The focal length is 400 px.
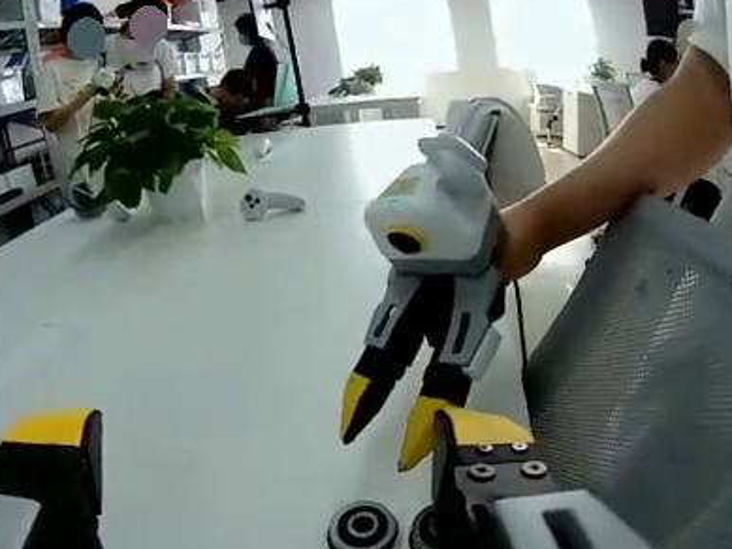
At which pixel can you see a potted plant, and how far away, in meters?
[153, 143], 0.660 meters

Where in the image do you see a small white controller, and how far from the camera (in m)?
(271, 202), 0.763 m

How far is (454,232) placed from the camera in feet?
0.746

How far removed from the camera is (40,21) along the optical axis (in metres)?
1.470

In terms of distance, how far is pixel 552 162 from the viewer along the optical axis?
3.798 meters

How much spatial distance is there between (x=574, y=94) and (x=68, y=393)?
4.499 m

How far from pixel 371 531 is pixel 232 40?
5.788m

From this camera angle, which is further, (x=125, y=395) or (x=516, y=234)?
(x=125, y=395)

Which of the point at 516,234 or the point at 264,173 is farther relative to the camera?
the point at 264,173

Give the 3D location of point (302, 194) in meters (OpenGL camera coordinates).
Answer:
(-0.144, 0.182, -0.882)

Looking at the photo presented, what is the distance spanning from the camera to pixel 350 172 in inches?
40.39

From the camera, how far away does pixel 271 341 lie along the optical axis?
415 mm

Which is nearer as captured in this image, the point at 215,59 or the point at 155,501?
the point at 155,501

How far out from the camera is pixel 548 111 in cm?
416.8

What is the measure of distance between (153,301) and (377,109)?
3.285 meters

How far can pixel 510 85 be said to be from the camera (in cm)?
481.2

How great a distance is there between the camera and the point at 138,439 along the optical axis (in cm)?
28.6

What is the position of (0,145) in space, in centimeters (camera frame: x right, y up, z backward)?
(-245.7, 84.9, -174.9)

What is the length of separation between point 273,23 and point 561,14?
4.632 m
